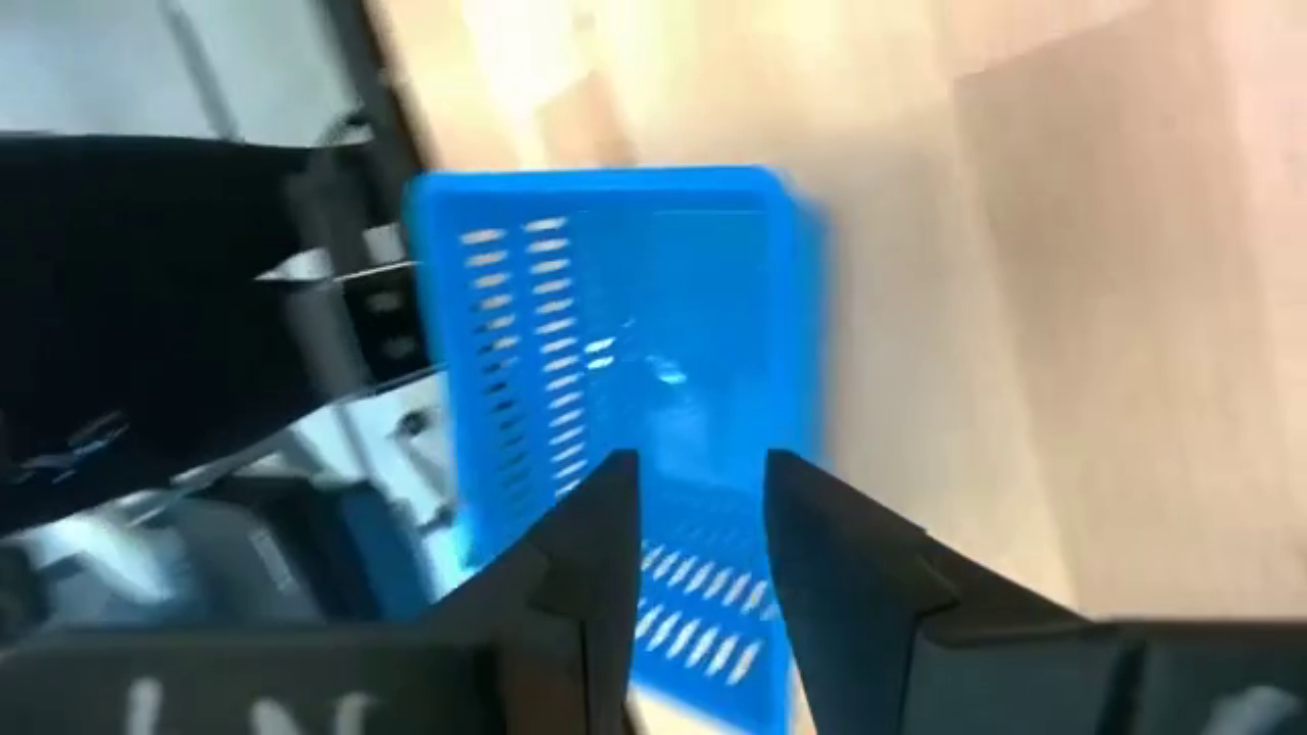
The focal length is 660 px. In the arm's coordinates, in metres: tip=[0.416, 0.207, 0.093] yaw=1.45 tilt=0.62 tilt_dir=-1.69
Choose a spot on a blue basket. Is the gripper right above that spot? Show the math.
Blue basket: pixel (619, 282)
Going straight down, the gripper lands at: (895, 328)
Offset right in the picture ~ -0.097 m
Offset up in the picture ~ 0.000 m
Picture right, in the arm's axes = (cos(yaw), sin(yaw)) = (cos(1.45), sin(1.45)) = (0.121, 0.993)
Picture up, in the arm's axes = (-sin(yaw), cos(yaw)) = (-0.993, 0.121)
Move = offset right * picture right + offset up * picture up = -0.097 * (0.121, 0.993) + 0.000 * (-0.993, 0.121) = (-0.012, -0.096) m
Target = tip + move = (0.416, 0.207) + (-0.012, -0.096) = (0.404, 0.111) m
Distance to move = sqrt((-0.012)**2 + (-0.096)**2) = 0.097 m
Lined up (within 0.02 m)? 0.097 >= 0.02, so no
